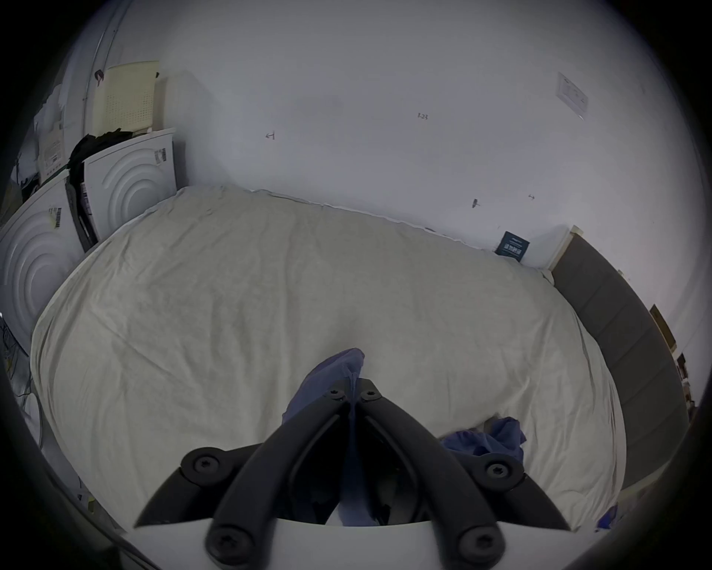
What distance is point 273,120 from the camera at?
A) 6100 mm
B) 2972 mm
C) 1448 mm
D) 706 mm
D
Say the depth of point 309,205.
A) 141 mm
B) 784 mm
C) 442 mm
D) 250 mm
B
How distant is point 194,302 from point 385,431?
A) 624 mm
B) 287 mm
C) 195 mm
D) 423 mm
D
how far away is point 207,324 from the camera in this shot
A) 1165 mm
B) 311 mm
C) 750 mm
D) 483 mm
B
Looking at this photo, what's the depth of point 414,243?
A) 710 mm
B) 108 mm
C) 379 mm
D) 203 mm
A
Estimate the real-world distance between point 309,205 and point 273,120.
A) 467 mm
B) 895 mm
A
